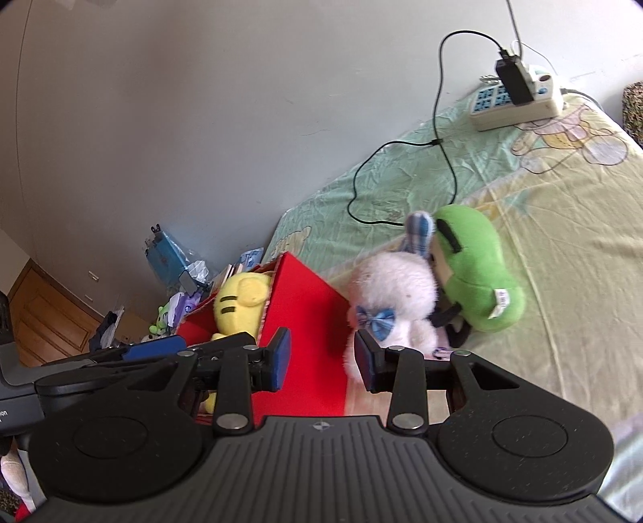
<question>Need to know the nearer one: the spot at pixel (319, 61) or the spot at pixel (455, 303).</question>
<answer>the spot at pixel (455, 303)</answer>
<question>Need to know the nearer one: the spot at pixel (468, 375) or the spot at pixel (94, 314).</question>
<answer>the spot at pixel (468, 375)</answer>
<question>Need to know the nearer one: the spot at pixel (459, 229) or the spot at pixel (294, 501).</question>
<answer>the spot at pixel (294, 501)</answer>
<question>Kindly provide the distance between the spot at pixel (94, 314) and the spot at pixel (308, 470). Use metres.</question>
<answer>roughly 2.930 meters</answer>
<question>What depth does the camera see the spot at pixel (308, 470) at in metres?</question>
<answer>roughly 0.043 meters</answer>
